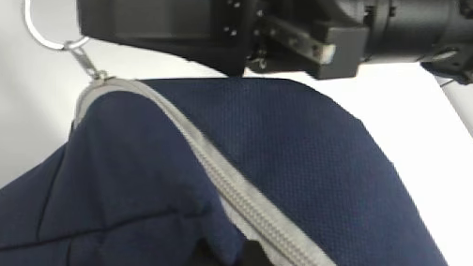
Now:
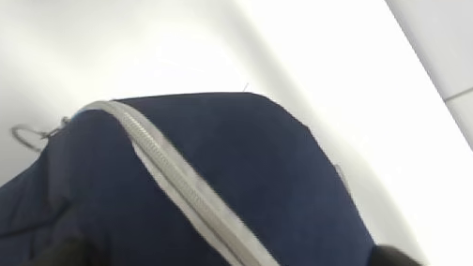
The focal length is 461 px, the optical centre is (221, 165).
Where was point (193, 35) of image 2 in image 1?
hidden
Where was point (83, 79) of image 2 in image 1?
[43, 84]
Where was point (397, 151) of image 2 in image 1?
[385, 135]
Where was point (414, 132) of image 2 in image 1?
[401, 114]
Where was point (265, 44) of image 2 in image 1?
hidden
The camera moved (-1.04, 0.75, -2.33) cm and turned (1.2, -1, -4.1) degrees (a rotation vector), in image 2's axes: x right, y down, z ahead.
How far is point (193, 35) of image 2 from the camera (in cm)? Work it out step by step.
In image 1: hidden, so can't triangulate
Depth by eye ≈ 44.2 cm
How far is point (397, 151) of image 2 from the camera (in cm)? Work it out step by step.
In image 1: (385, 135)
Lens distortion: small
With the camera's turn undone = (385, 135) rotated by (-1.2, 1, 4.1) degrees = (395, 157)
Shift in y = 157 − 151 = 6 px, too small to triangulate
Depth by eye ≈ 55.3 cm
